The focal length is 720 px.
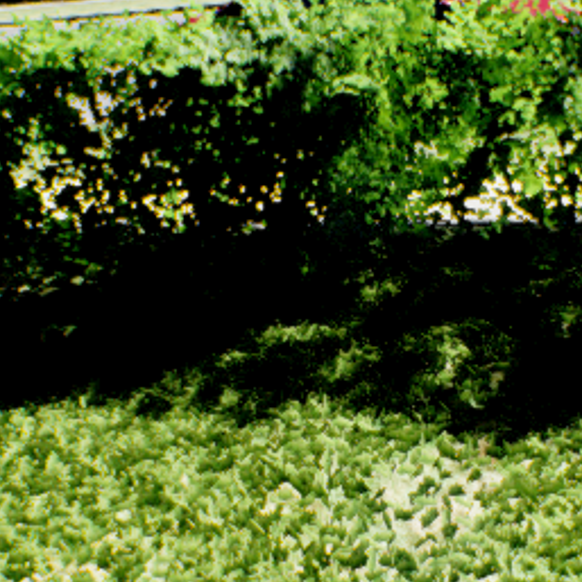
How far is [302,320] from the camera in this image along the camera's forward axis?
4.83m

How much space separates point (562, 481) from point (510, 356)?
1.11 metres

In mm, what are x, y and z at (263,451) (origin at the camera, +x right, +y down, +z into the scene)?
(-119, 848, 3748)

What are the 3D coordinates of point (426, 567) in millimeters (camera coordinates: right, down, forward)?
(590, 1189, 2961)

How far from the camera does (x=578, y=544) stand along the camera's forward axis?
280 centimetres

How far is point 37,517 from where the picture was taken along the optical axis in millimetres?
3686

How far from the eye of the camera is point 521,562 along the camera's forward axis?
2871mm

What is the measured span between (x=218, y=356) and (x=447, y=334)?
1428mm

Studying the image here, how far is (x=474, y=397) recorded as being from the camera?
3.86 metres

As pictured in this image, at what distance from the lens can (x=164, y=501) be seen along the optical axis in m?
3.52

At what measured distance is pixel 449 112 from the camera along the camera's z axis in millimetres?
4189

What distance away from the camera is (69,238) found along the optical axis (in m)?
5.93

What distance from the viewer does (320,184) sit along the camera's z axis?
4839 mm

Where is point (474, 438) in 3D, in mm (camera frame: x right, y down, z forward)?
(953, 765, 3570)
